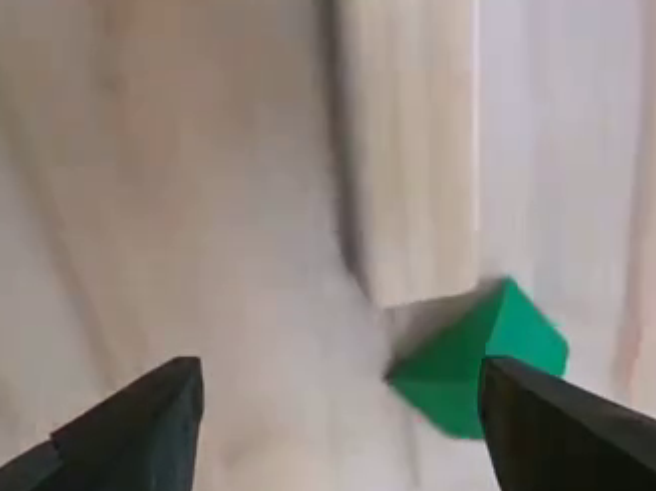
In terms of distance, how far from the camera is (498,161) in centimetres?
14.5

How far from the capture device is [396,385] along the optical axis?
0.168 m

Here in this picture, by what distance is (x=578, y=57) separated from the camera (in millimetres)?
137

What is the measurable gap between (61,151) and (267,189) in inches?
1.64

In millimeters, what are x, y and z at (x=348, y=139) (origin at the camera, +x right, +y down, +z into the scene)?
(4, -22, 135)

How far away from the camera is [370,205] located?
0.468 ft

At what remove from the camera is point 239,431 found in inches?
6.55

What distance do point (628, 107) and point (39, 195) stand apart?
0.125 meters

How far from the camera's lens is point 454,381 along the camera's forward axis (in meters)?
0.155

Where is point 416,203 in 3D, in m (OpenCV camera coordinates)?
(0.019, -0.009, 0.144)

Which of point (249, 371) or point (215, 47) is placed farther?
point (249, 371)

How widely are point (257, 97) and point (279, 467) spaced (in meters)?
0.101

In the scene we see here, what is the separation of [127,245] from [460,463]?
0.114m

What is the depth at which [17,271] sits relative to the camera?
0.134m

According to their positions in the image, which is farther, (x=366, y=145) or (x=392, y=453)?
(x=392, y=453)

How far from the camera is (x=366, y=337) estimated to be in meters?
0.160

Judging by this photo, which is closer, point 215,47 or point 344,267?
point 215,47
